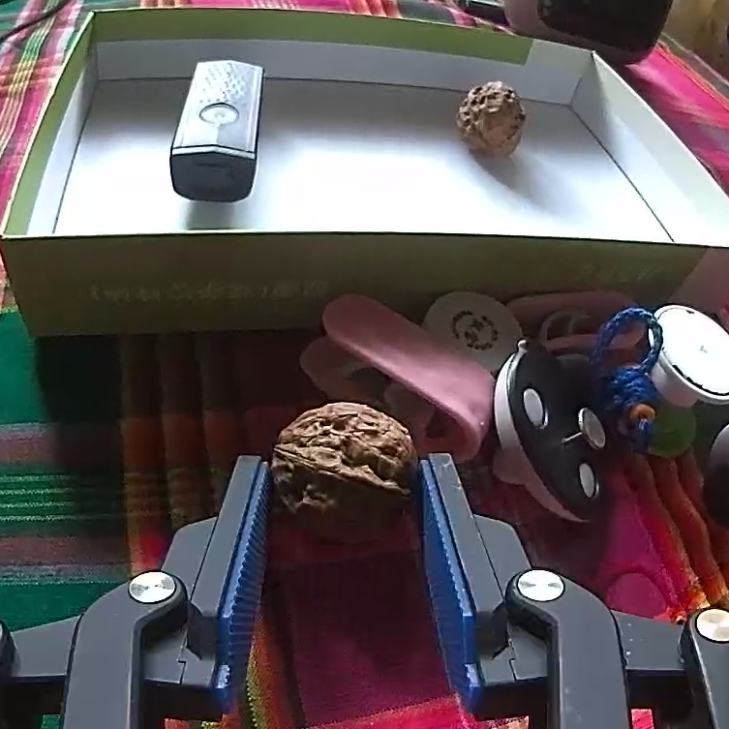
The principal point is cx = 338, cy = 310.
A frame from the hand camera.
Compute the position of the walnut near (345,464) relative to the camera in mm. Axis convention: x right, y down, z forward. (1, 28, 112)
